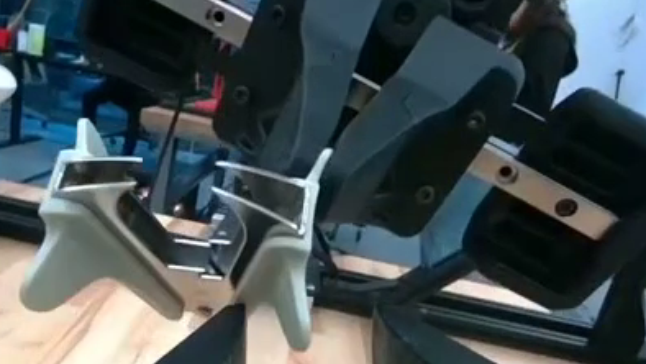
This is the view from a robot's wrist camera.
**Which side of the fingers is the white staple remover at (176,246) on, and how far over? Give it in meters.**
0.03 meters to the left

